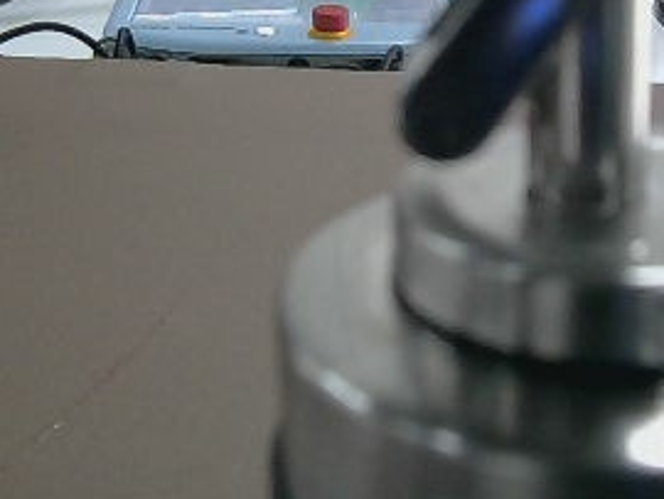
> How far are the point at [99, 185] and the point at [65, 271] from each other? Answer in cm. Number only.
7.1
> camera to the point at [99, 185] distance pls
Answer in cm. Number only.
49.0
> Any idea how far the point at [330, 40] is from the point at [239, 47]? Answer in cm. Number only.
6.9
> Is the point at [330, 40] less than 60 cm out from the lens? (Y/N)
N
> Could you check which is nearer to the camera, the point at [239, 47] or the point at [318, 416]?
point at [318, 416]
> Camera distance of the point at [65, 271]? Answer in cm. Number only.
42.8
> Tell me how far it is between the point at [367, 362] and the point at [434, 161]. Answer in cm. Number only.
3.1
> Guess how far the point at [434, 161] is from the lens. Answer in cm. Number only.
16.1
